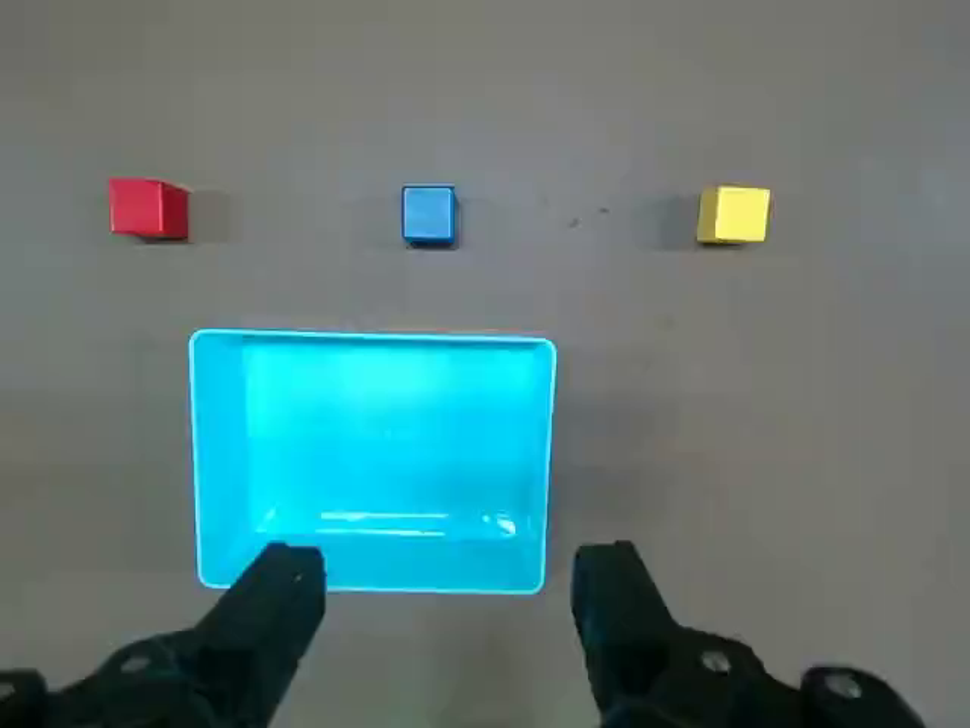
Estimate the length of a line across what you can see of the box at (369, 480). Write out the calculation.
True size ~ 25.2 cm
Opposite edges: (367, 592), (373, 335)
Size in pixels = sqrt((373 - 367)**2 + (592 - 335)**2) = 257 px
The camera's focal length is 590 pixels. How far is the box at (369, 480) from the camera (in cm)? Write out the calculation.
Distance = focal length * true size / size in pixels = 590 * 25.2 / 257 = 57.9 cm
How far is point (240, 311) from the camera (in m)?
0.60
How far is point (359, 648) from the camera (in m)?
0.66
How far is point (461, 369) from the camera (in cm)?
61.4
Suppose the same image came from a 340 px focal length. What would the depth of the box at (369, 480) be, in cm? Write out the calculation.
Distance = focal length * true size / size in pixels = 340 * 25.2 / 257 = 33.3 cm
